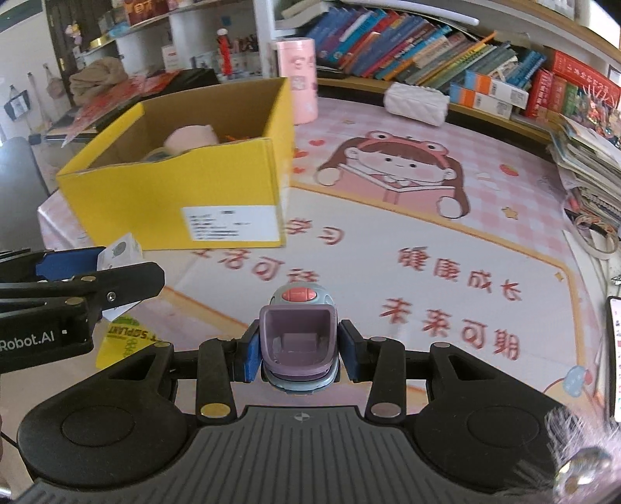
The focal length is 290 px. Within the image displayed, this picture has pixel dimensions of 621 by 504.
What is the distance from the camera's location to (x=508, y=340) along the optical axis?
19.7 cm

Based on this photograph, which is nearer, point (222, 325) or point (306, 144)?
point (222, 325)

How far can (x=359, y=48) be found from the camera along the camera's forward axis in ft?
1.787

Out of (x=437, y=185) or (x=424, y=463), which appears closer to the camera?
(x=424, y=463)

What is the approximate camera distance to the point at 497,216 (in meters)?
0.303

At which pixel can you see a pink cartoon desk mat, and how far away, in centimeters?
(408, 202), 32.4 centimeters

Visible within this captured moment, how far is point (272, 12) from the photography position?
0.509 meters

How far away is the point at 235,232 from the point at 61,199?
43.5 cm

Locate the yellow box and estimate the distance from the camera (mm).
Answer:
(175, 194), 229 mm

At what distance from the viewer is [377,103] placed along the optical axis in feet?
1.888

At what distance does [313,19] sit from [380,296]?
697 millimetres

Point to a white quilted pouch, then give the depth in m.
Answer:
(417, 103), 0.454 m

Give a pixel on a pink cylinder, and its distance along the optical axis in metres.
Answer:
(297,78), 0.425 metres

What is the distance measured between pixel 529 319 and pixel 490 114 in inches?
18.90

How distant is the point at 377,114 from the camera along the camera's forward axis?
51.7 centimetres

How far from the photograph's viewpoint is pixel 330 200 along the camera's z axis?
332mm

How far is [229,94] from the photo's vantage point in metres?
0.349

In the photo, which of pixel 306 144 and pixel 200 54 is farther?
pixel 200 54

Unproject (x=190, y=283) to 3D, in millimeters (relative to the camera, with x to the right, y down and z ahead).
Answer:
(-103, 25, 261)

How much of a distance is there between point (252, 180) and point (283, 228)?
6.3cm

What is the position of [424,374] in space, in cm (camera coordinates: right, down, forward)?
(4.1, 3.8, 8.3)
